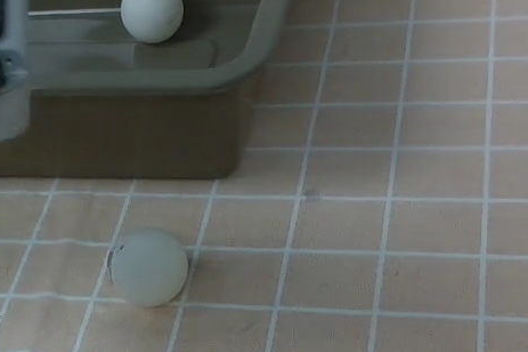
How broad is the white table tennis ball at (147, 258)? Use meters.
0.039 meters

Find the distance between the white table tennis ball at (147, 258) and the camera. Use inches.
19.7 inches

